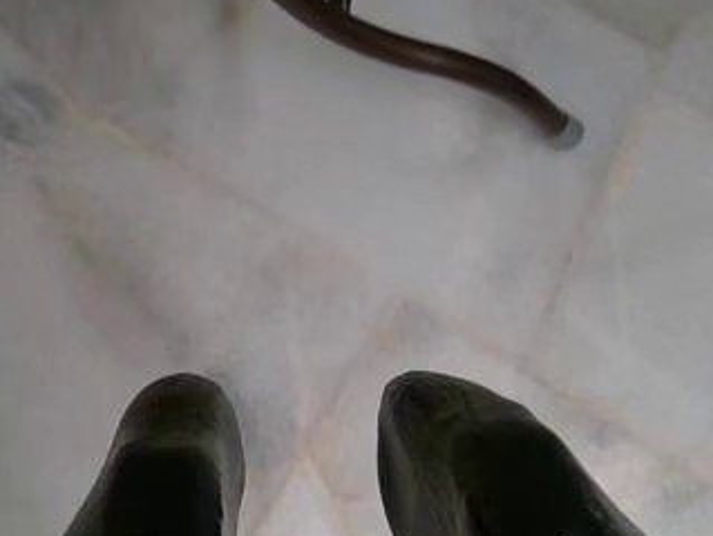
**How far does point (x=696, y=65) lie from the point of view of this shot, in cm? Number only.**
85.0

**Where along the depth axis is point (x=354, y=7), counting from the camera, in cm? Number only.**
79.6

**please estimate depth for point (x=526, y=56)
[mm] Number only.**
815

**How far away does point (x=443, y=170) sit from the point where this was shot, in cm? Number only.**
76.4

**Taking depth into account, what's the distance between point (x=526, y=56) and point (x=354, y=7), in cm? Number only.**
15.3

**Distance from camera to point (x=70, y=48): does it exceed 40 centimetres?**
yes

